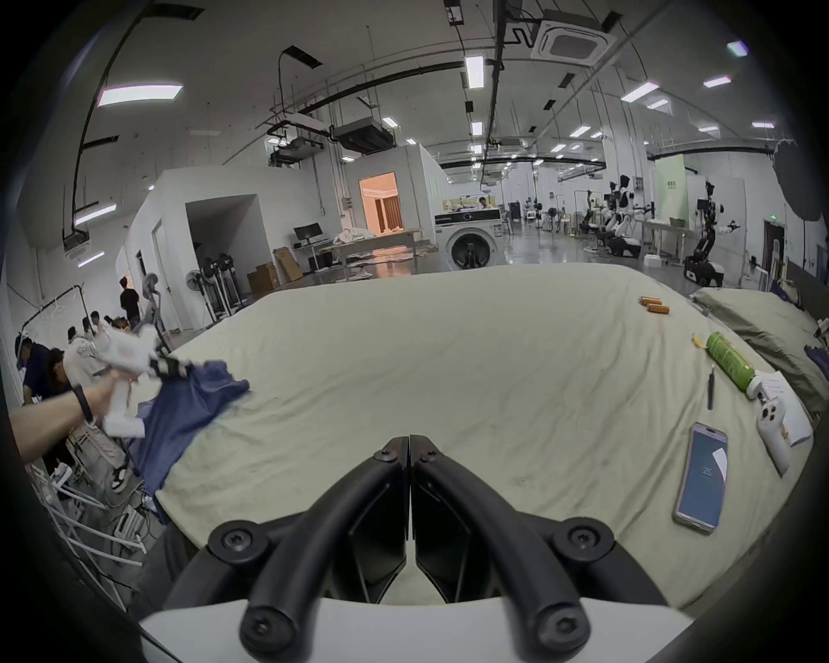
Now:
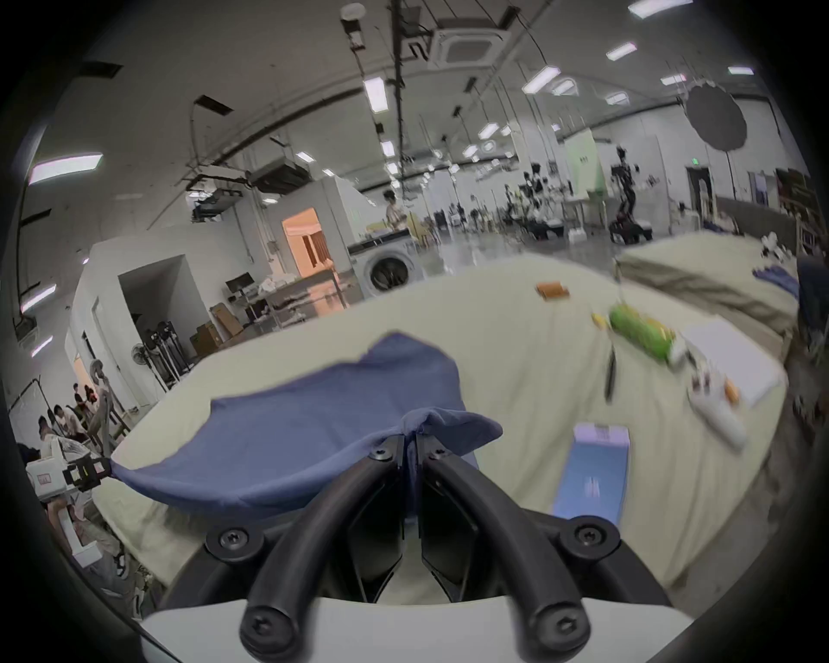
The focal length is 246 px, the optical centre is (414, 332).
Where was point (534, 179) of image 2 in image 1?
[620, 192]
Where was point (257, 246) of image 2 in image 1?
[331, 200]
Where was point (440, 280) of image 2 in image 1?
[540, 267]
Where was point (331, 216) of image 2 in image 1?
[410, 185]
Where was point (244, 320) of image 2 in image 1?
[305, 268]
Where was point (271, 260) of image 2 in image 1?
[343, 216]
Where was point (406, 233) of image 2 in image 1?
[495, 214]
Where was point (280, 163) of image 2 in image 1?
[367, 123]
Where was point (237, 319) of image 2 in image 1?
[298, 266]
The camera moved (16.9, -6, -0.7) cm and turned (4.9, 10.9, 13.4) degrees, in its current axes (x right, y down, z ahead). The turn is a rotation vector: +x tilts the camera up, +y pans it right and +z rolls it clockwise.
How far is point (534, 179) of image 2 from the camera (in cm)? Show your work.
Match in image 1: (620, 192)
Lens distortion: too large to triangulate
Depth ≈ 381.9 cm
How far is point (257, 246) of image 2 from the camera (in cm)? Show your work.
Match in image 1: (331, 200)
Lens distortion: too large to triangulate
Depth ≈ 573.8 cm
